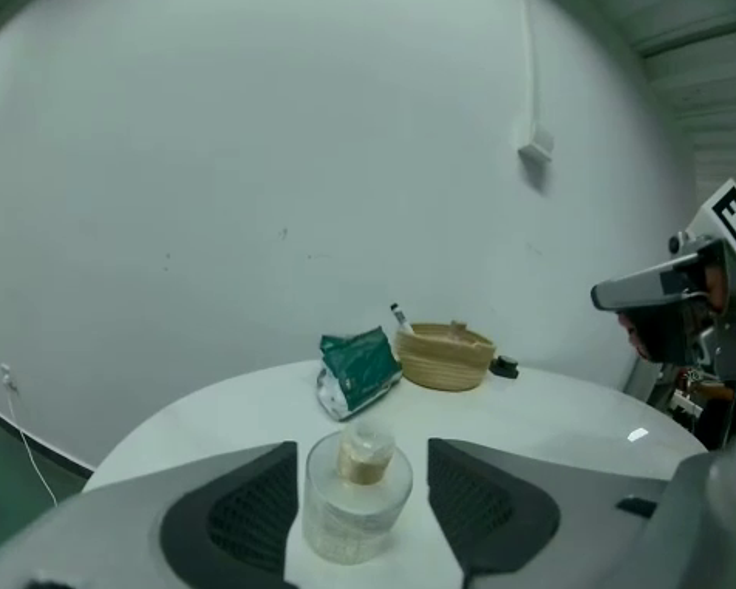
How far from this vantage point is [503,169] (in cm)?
48.8

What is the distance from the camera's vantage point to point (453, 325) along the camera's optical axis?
1.405ft

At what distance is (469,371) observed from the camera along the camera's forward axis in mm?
387

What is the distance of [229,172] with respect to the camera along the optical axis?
1.291ft

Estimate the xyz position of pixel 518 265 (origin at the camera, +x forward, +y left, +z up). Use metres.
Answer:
(0.531, -0.374, 0.082)

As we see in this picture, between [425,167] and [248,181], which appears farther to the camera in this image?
[425,167]

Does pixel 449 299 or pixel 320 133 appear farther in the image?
pixel 449 299

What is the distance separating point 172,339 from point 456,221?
66.9 centimetres

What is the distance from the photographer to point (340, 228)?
0.449 meters

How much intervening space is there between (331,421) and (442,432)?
0.142 meters

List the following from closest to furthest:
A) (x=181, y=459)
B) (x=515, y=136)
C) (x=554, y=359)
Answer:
(x=181, y=459)
(x=515, y=136)
(x=554, y=359)

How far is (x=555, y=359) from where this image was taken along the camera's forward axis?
0.607m

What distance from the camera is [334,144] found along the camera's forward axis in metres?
0.422

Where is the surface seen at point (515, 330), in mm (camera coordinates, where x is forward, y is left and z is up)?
(560, -395, -86)

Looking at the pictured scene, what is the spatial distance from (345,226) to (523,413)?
18.49 inches

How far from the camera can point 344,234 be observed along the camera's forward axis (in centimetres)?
45.1

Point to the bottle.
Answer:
[354,493]

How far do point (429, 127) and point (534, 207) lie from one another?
1.061 ft
